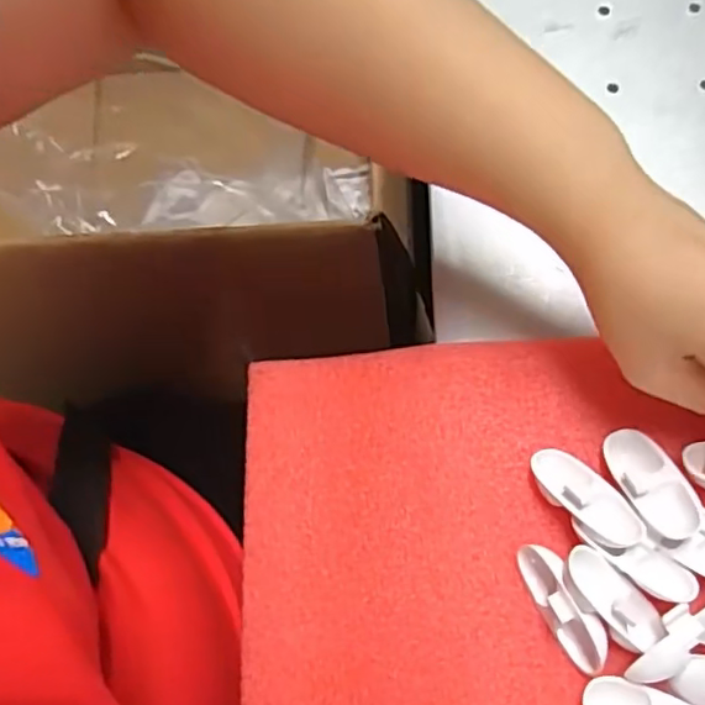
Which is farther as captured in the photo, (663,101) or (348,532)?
(663,101)

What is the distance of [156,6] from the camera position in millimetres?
280

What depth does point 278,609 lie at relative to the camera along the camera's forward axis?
315mm

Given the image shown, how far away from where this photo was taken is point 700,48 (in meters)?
0.40

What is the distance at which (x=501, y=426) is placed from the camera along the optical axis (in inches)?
12.63

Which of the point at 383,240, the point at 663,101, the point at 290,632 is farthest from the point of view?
the point at 383,240

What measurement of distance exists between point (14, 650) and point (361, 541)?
14.5 centimetres

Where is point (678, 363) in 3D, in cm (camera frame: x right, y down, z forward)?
(12.5, 0.4, 26.4)

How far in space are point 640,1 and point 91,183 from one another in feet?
1.38

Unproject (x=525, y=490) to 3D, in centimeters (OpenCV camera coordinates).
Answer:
(7.7, 6.1, 30.7)

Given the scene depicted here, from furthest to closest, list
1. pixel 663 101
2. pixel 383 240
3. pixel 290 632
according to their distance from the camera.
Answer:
pixel 383 240, pixel 663 101, pixel 290 632

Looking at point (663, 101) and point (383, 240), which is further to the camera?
point (383, 240)

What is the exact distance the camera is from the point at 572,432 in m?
0.31

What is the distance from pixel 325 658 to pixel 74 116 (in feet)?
1.71

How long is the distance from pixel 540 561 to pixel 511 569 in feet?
0.06

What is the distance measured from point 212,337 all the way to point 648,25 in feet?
1.08

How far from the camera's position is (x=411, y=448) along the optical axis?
326mm

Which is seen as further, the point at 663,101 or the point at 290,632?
the point at 663,101

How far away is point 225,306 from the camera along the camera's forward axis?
0.52m

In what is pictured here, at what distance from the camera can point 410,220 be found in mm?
517

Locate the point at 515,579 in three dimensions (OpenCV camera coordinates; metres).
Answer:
(0.070, 0.098, 0.292)

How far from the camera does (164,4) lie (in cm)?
27.8

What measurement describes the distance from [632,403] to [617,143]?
0.11m
